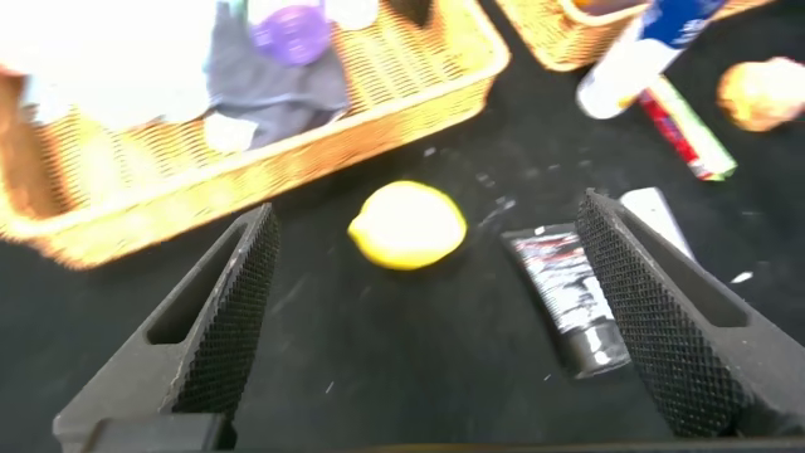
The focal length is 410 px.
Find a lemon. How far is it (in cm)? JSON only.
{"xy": [406, 230], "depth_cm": 30.3}
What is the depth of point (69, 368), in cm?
28.6
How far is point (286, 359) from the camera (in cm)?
30.7
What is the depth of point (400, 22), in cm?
43.9
